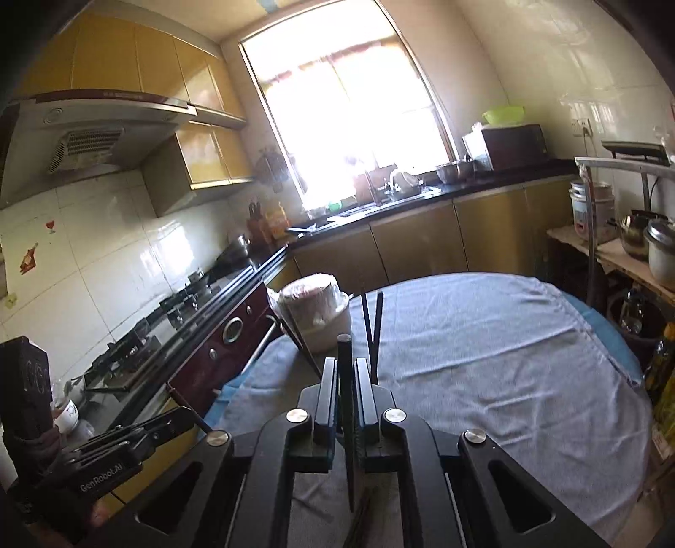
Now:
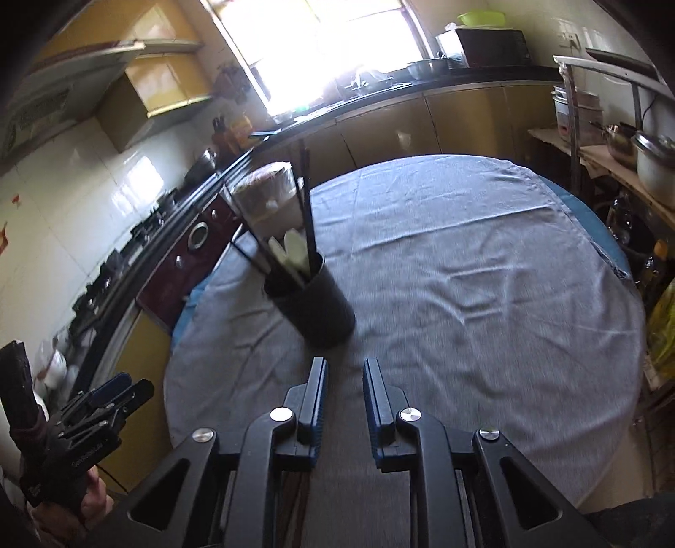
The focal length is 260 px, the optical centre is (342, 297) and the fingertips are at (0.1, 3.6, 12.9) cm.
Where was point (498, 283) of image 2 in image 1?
[529, 411]
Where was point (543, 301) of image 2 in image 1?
[566, 422]
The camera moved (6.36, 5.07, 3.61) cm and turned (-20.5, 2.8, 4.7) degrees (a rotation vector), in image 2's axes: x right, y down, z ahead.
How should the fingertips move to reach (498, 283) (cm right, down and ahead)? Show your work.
In image 1: (529, 411)
Lens distortion: too large to triangulate
Depth by eye ≈ 28.2 cm
Right of the camera ≈ 19.6 cm
Down from the camera ≈ -1.7 cm
From the fingertips = (right, down, depth) - fingertips = (19.6, -1.7, 28.2) - (0.1, 3.6, 12.9) = (19.5, -5.3, 15.3) cm
Between the fingers? no
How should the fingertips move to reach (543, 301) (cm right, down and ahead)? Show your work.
In image 1: (566, 422)
Lens distortion: too large to triangulate
Depth by eye ≈ 23.7 cm
Right of the camera ≈ 23.6 cm
Down from the camera ≈ 0.5 cm
From the fingertips = (right, down, depth) - fingertips = (23.6, 0.5, 23.7) - (0.1, 3.6, 12.9) = (23.5, -3.1, 10.8) cm
Between the fingers? no
